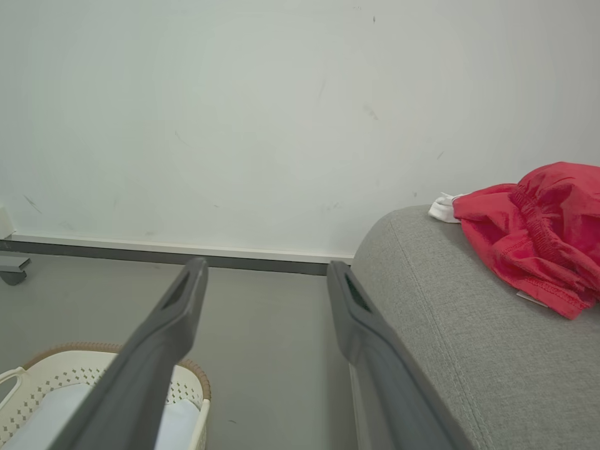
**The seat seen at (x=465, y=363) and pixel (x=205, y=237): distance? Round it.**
71 centimetres

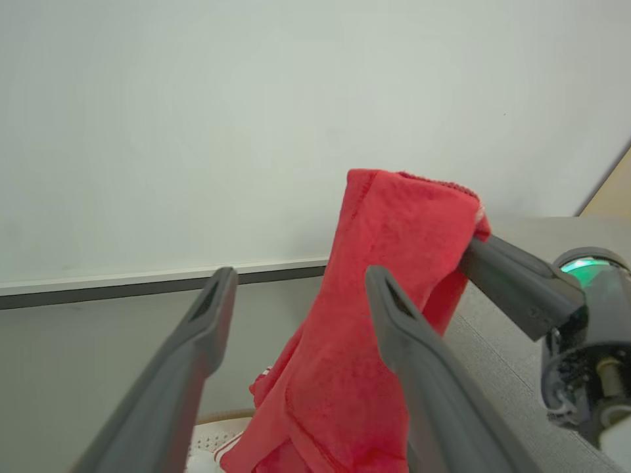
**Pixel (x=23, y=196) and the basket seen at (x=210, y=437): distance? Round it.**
53 centimetres

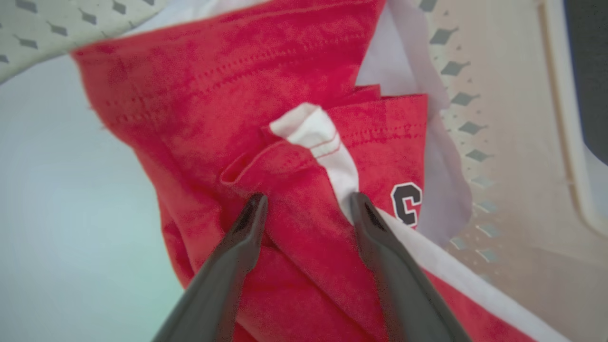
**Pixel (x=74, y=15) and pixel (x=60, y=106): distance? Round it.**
4 centimetres

